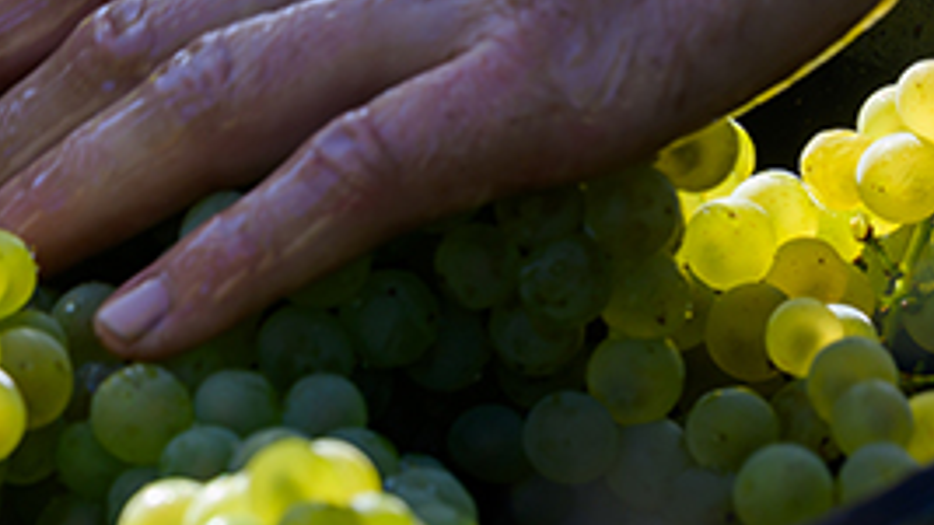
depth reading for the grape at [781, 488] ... 0.37 metres
